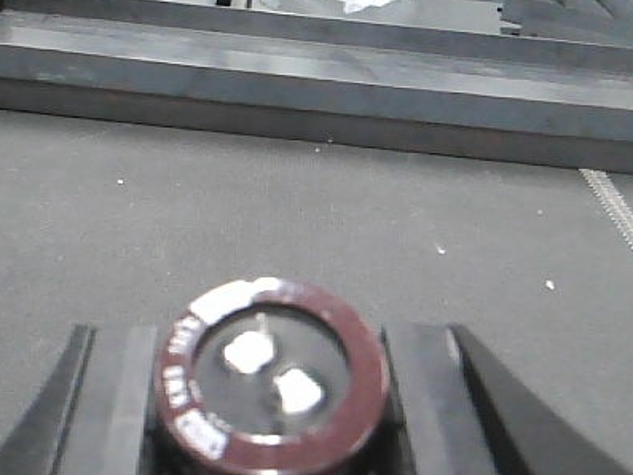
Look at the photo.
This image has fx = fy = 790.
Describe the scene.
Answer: A round object with a dark red rim and a dark centre sits between two blurry gripper fingers. Behind it is a flat grey surface with a few small pale specks. A dark bar runs across the top of the view.
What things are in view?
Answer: Round dark red object, gripper fingers, grey surface, dark bar
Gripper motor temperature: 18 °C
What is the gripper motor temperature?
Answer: The gripper motor temperature is 18 °C.
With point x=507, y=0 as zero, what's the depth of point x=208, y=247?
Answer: about -66.2 centimeters
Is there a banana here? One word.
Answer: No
